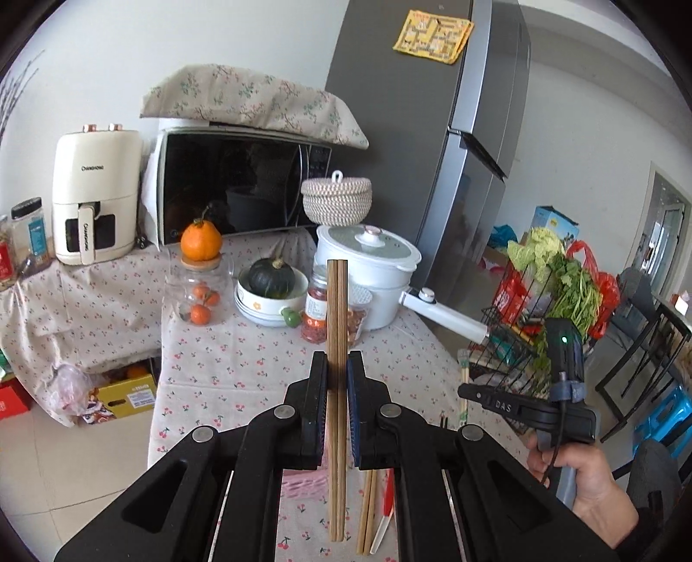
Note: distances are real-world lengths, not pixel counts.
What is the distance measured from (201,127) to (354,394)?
0.56 metres

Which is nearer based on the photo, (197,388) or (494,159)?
(197,388)

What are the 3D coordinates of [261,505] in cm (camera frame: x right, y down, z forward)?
(-1.5, 4.3, 3.9)

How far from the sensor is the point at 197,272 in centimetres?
44.8

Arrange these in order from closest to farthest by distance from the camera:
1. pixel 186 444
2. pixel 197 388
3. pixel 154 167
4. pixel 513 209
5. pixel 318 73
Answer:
pixel 186 444 → pixel 197 388 → pixel 154 167 → pixel 318 73 → pixel 513 209

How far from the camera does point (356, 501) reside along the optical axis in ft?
0.87

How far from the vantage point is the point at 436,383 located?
0.49 m

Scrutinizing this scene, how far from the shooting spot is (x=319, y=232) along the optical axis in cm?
56.4

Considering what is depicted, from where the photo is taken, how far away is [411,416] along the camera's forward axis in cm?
6.8

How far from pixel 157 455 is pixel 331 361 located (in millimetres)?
335

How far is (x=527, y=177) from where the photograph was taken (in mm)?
2115

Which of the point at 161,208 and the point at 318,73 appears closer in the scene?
the point at 161,208

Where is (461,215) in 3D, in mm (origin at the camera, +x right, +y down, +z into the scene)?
(398, -245, 768)

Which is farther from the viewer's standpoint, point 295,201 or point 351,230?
point 295,201

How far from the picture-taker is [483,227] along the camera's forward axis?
3.671 feet

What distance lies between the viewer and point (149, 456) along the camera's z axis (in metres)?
0.24

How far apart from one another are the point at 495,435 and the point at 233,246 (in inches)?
29.34

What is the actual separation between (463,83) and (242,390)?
3.001ft

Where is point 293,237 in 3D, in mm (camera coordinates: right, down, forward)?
(-139, -170, 811)

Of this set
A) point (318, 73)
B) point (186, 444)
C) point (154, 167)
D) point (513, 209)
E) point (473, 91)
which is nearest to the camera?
point (186, 444)

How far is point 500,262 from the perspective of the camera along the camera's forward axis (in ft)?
7.95

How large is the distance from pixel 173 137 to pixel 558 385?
679mm

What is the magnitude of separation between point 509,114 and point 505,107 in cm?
9.6
